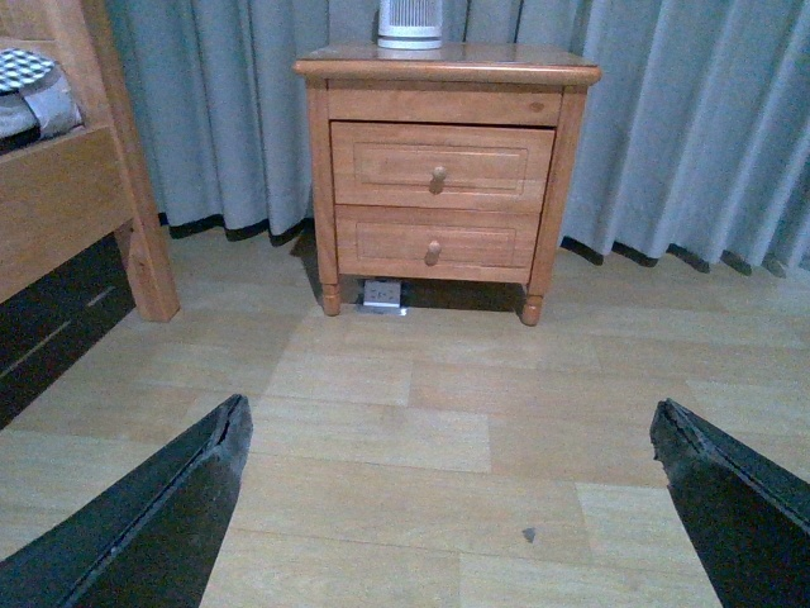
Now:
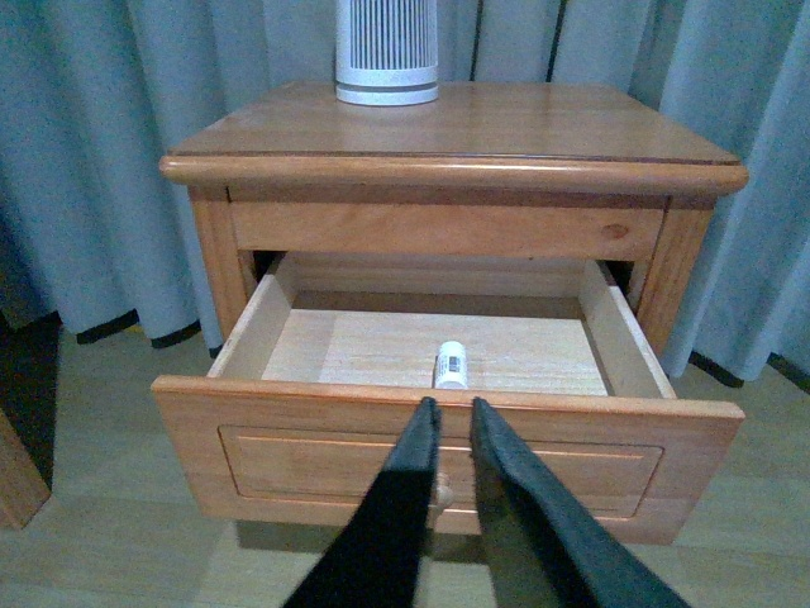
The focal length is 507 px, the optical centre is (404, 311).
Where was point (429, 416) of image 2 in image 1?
on the gripper
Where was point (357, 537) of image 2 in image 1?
on the gripper
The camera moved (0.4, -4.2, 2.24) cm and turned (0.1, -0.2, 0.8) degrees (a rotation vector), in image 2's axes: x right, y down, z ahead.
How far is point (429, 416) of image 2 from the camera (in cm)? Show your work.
Same point in image 1: it moves with the camera, so can't triangulate
Estimated depth ≈ 9.1 cm
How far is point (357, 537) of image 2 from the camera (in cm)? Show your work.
Same point in image 1: it moves with the camera, so can't triangulate
Estimated depth ≈ 6.4 cm
